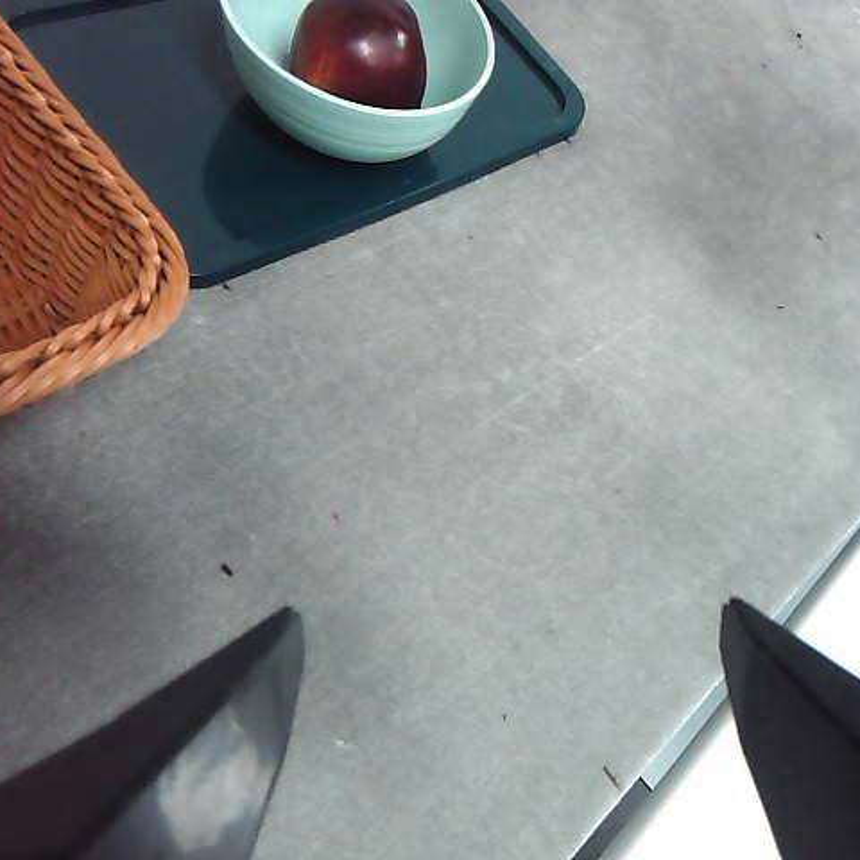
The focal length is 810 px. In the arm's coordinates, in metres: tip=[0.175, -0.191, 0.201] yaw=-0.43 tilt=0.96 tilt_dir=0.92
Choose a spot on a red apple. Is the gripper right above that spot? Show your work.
Red apple: at (355, 49)
Where the gripper would land: (352, 804)
Error right in the image ≈ -0.039 m
Error up in the image ≈ 0.280 m
Image right, in the arm's axes = (cos(yaw), sin(yaw)) = (cos(-0.43), sin(-0.43)) = (0.909, -0.417)
Image up, in the arm's axes = (-sin(yaw), cos(yaw)) = (0.417, 0.909)
Move = error right * image right + error up * image up = -0.039 * (0.909, -0.417) + 0.280 * (0.417, 0.909) = (0.081, 0.271) m
Target = tip + move = (0.175, -0.191) + (0.081, 0.271) = (0.256, 0.080) m
Length of the move = sqrt(0.081^2 + 0.271^2) = 0.283 m
Lined up (within 0.02 m)? 0.283 >= 0.02, so no
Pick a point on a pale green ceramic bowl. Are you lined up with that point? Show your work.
Pale green ceramic bowl: at (344, 129)
Where the gripper would land: (352, 804)
Error right in the image ≈ -0.038 m
Error up in the image ≈ 0.253 m
Image right, in the arm's axes = (cos(yaw), sin(yaw)) = (cos(-0.43), sin(-0.43)) = (0.909, -0.417)
Image up, in the arm's axes = (-sin(yaw), cos(yaw)) = (0.417, 0.909)
Move = error right * image right + error up * image up = -0.038 * (0.909, -0.417) + 0.253 * (0.417, 0.909) = (0.071, 0.246) m
Target = tip + move = (0.175, -0.191) + (0.071, 0.246) = (0.246, 0.055) m
Length of the move = sqrt(0.071^2 + 0.246^2) = 0.256 m
Lined up (within 0.02 m)? 0.256 >= 0.02, so no
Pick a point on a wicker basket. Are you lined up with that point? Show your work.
Wicker basket: at (58, 276)
Where the gripper would land: (352, 804)
Error right in the image ≈ -0.127 m
Error up in the image ≈ 0.163 m
Image right, in the arm's axes = (cos(yaw), sin(yaw)) = (cos(-0.43), sin(-0.43)) = (0.909, -0.417)
Image up, in the arm's axes = (-sin(yaw), cos(yaw)) = (0.417, 0.909)
Move = error right * image right + error up * image up = -0.127 * (0.909, -0.417) + 0.163 * (0.417, 0.909) = (-0.047, 0.201) m
Target = tip + move = (0.175, -0.191) + (-0.047, 0.201) = (0.128, 0.010) m
Length of the move = sqrt((-0.047)^2 + 0.201^2) = 0.206 m
Lined up (within 0.02 m)? 0.206 >= 0.02, so no
